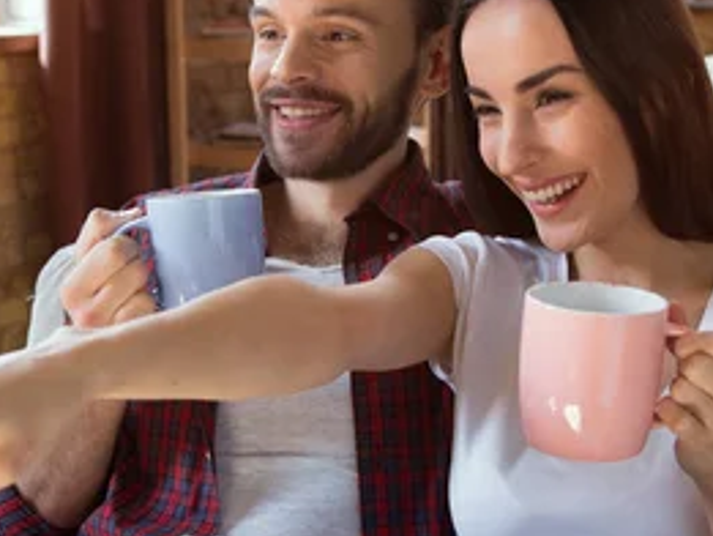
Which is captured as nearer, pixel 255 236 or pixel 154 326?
pixel 154 326

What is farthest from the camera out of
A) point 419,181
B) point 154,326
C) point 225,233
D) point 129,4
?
point 129,4

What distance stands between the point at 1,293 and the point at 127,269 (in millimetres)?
2718

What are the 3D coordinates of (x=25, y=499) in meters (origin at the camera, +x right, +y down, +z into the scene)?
(-0.35, 0.24, 1.46)

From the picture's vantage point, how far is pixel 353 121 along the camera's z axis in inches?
61.1

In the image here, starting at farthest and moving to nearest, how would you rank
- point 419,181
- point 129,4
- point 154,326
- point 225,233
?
point 129,4 → point 419,181 → point 225,233 → point 154,326

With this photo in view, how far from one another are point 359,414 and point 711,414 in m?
0.47

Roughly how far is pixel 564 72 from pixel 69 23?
8.79ft

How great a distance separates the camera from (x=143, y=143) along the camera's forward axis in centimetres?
390

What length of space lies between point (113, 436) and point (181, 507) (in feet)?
0.34

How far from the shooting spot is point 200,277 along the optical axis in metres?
1.22

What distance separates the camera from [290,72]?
5.08ft

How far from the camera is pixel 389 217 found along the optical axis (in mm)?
1532

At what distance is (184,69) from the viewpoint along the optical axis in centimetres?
404

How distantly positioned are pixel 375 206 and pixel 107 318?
1.27ft

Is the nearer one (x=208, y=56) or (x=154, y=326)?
(x=154, y=326)

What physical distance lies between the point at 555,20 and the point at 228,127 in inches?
127

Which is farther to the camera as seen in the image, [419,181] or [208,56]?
[208,56]

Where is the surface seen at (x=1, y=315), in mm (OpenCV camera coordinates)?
(-986, 133, 3869)

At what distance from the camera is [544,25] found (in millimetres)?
1216

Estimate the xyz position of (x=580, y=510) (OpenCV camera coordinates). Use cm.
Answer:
(19, 20, 117)

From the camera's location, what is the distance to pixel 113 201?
154 inches

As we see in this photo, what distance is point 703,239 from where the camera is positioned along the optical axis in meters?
1.31
